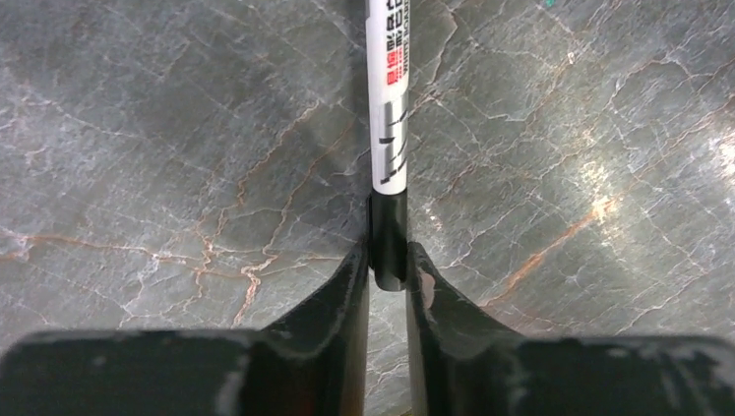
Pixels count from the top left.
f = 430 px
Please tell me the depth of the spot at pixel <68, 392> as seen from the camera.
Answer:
35 millimeters
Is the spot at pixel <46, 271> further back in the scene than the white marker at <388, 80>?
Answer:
Yep
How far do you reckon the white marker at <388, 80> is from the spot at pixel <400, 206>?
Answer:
41 millimeters
